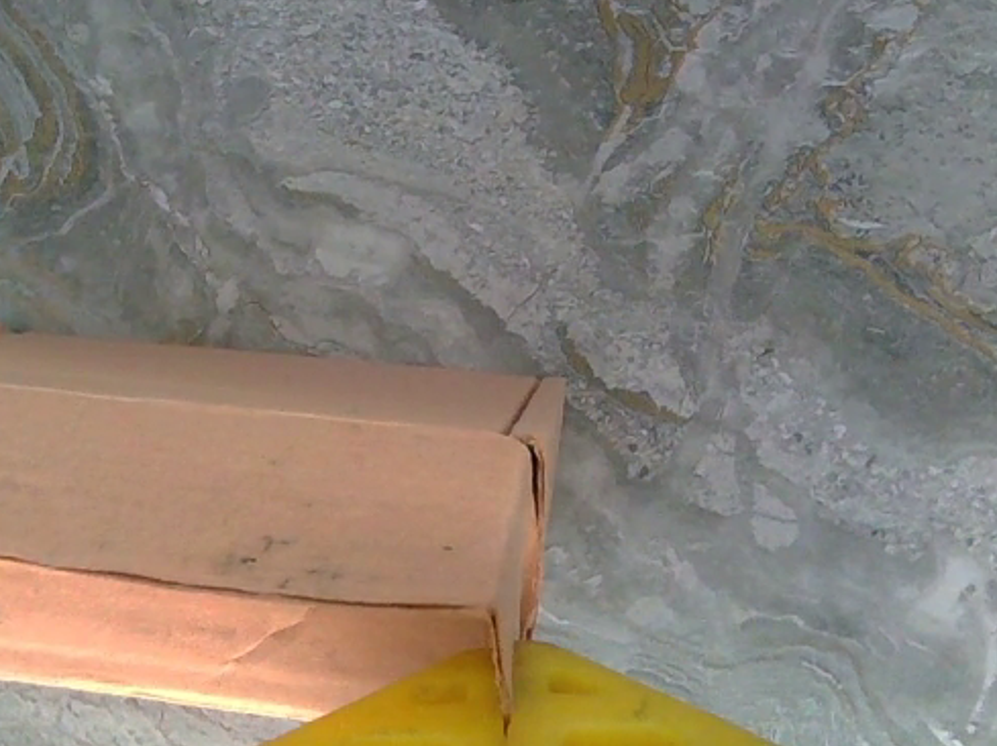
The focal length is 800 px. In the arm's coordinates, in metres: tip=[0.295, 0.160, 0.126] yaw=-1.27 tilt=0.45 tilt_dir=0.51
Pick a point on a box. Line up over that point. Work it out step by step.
Box: at (190, 524)
Spot straight below the gripper: (548, 525)
Offset right in the picture: about -0.038 m
Offset up in the picture: about 0.020 m
Picture right, in the arm's axes = (cos(yaw), sin(yaw)) = (cos(-1.27), sin(-1.27)) = (0.296, -0.955)
Picture up, in the arm's axes = (-sin(yaw), cos(yaw)) = (0.955, 0.296)
Move = offset right * picture right + offset up * picture up = -0.038 * (0.296, -0.955) + 0.020 * (0.955, 0.296) = (0.008, 0.042) m
Goal = tip + move = (0.295, 0.160) + (0.008, 0.042) = (0.303, 0.202) m
Distance to move = sqrt(0.008^2 + 0.042^2) = 0.043 m
Lined up before moving (within 0.02 m)? 0.043 >= 0.02, so no
